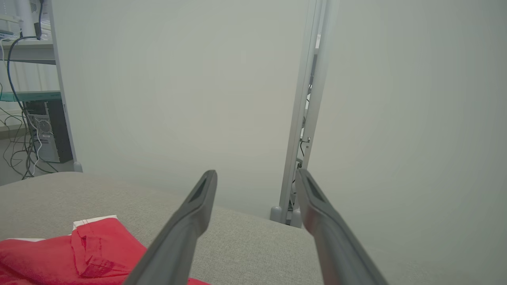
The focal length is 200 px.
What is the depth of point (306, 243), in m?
0.353
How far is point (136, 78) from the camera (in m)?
0.702
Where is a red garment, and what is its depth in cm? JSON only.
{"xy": [88, 257], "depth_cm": 21.2}
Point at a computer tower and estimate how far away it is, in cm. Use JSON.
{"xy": [46, 114], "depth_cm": 131.0}
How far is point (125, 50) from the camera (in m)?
0.681
